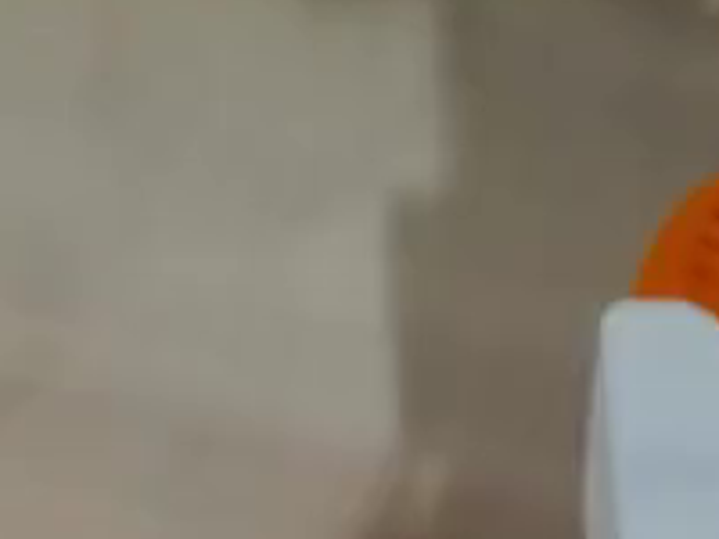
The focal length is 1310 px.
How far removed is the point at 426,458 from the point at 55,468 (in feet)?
0.305

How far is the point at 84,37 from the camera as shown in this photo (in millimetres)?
333

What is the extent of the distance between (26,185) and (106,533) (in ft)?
0.298

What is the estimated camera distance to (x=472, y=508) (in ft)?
1.157

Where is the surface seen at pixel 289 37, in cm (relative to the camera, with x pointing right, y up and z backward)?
(-1.7, 5.8, -33.2)

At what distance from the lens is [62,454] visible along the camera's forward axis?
35.1 centimetres

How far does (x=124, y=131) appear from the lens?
13.28 inches

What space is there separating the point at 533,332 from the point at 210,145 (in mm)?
96

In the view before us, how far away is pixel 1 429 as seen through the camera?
13.78 inches

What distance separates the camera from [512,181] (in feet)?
1.110

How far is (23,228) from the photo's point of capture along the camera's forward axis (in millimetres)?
342

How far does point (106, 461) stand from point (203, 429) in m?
0.025

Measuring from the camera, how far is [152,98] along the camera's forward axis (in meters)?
0.336

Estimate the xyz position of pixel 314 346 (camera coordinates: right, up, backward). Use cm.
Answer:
(-1.1, -2.0, -34.7)

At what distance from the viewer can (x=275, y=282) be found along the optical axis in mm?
344

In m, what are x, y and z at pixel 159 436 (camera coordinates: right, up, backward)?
(-0.049, -0.042, -0.350)
